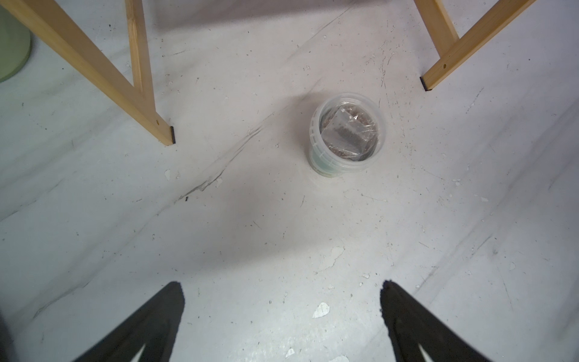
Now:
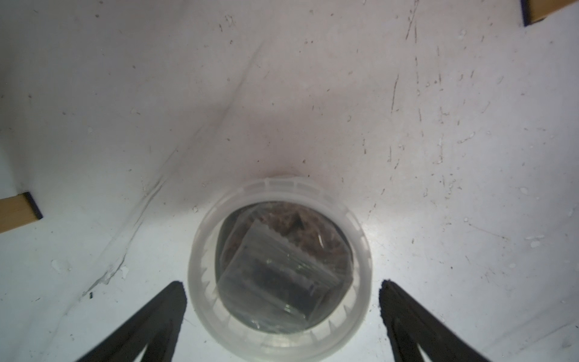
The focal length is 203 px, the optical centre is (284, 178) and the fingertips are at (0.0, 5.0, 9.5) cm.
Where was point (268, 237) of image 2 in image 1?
[346, 113]
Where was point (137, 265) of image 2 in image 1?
[230, 178]
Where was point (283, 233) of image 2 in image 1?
[351, 114]
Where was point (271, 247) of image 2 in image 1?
[347, 117]
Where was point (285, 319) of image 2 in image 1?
[351, 149]
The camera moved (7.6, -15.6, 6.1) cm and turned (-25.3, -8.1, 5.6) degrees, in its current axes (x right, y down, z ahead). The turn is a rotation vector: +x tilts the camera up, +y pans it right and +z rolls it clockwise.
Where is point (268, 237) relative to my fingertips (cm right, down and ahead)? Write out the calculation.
Same point in image 1: (346, 113)
Lens distortion: small
With the camera's turn undone = (346, 113) rotated by (25.3, 8.1, -5.6) degrees = (391, -33)
Parallax in y = -33 - 237 = -270 px
Pixels from centre = -33 - 178 = -211 px
Depth = (focal length · move down - pixels from centre · move ahead) / parallax = (203 · (-15.6) - (-211) · 6.1) / (-270) = (-3166.8 - (-1287.1)) / (-270) = -1879.7 / (-270) = 7.0 cm
Right of the camera = (x - centre x) · depth / focal length = (268 - 284) · 7.0 / 203 = -0.6 cm
Down from the camera = (y - centre y) · depth / focal length = (237 - 178) · 7.0 / 203 = 2.0 cm
From the fingertips = (right, down, depth) - fingertips = (-0.6, 2.0, 7.0) - (0.0, 5.0, 9.5) = (-0.6, -3.0, -2.5) cm
Between the fingers? no
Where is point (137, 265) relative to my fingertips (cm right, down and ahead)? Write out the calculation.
Same point in image 1: (230, 178)
Lens distortion: small
With the camera's turn undone = (230, 178) rotated by (25.3, 8.1, -5.6) degrees = (252, 88)
Parallax in y = 88 - 265 = -177 px
Pixels from centre = 88 - 178 = -90 px
Depth = (focal length · move down - pixels from centre · move ahead) / parallax = (203 · (-15.6) - (-90) · 6.1) / (-177) = (-3166.8 - (-549)) / (-177) = -2617.8 / (-177) = 14.8 cm
Right of the camera ≈ -10.7 cm
Down from the camera ≈ 5.9 cm
From the fingertips = (right, down, depth) - fingertips = (-10.7, 5.9, 14.8) - (0.0, 5.0, 9.5) = (-10.7, 0.9, 5.3) cm
Between the fingers? no
